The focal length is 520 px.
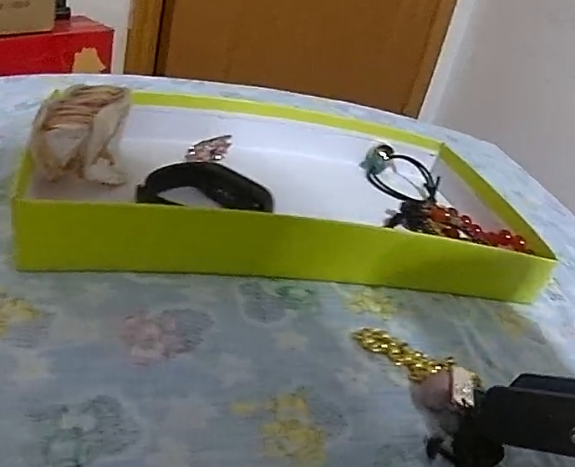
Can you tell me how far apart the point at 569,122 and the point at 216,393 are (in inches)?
53.54

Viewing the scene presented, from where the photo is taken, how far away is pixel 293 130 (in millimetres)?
351

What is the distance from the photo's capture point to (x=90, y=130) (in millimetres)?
215

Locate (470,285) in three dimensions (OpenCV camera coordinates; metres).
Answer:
(0.096, 0.022, 0.260)

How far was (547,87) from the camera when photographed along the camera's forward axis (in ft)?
4.109

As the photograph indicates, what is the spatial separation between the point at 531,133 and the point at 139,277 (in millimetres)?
1378

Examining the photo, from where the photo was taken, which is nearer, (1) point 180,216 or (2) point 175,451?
(2) point 175,451

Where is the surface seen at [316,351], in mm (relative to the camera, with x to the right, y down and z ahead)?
(11, 44, 192)

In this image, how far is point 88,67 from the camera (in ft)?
2.579

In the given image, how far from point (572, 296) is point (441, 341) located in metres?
0.159

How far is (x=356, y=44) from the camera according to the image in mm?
1266

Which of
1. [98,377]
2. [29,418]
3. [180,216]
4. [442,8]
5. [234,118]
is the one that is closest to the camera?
[29,418]

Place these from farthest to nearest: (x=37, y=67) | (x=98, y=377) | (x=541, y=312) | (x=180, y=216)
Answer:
(x=37, y=67) → (x=541, y=312) → (x=180, y=216) → (x=98, y=377)

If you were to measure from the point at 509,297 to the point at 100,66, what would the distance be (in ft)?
2.458

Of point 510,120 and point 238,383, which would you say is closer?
point 238,383

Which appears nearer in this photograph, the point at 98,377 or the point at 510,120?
the point at 98,377

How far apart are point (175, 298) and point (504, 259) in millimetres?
168

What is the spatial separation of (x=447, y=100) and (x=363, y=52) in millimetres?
395

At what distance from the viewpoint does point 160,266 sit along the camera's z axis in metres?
0.206

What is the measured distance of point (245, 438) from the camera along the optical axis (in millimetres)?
149

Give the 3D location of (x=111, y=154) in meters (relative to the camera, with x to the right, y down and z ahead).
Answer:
(-0.093, -0.046, 0.269)

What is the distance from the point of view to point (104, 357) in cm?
16.1

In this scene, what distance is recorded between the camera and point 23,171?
199mm
